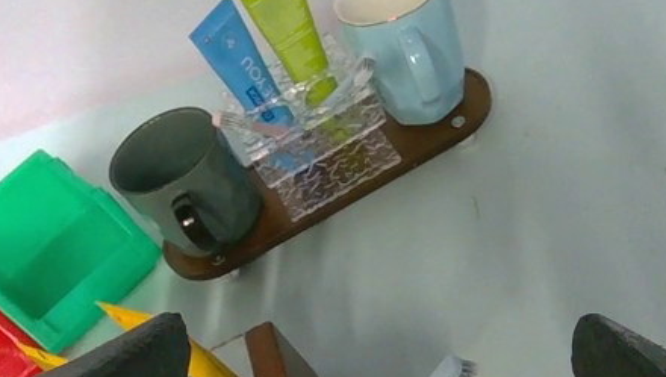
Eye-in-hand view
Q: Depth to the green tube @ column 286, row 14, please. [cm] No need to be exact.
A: 49cm
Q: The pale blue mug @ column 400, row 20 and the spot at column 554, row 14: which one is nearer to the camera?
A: The pale blue mug @ column 400, row 20
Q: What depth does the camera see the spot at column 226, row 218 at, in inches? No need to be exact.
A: 20in
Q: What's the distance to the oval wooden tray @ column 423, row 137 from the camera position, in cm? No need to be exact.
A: 53cm
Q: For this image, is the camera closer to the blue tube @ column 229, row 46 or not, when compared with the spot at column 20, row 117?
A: Yes
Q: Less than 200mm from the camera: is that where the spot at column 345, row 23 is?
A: No
